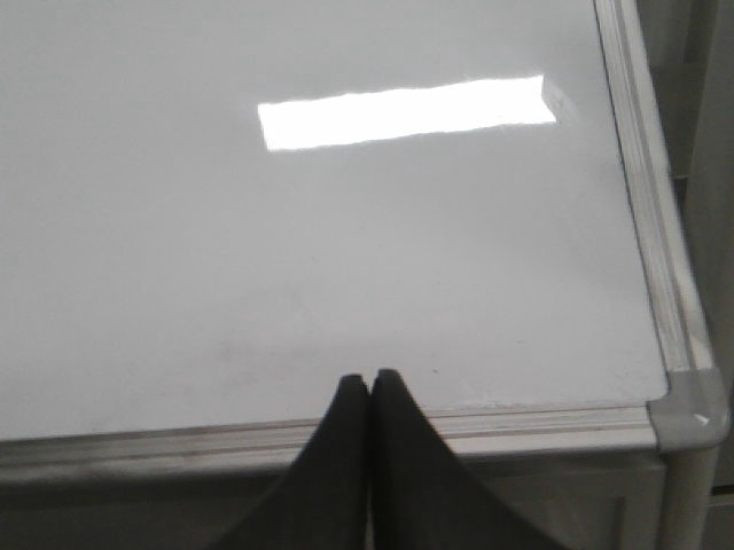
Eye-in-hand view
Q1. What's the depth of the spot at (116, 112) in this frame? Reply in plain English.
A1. The depth of the spot at (116, 112) is 28.2 centimeters.

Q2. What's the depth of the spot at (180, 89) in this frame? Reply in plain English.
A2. The depth of the spot at (180, 89) is 28.3 centimeters.

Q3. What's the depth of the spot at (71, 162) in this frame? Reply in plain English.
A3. The depth of the spot at (71, 162) is 27.8 centimeters.

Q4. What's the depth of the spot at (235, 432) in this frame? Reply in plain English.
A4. The depth of the spot at (235, 432) is 24.3 centimeters.

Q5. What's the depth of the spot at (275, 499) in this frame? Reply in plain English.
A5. The depth of the spot at (275, 499) is 7.2 centimeters.

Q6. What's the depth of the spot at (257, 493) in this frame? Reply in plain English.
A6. The depth of the spot at (257, 493) is 26.1 centimeters.

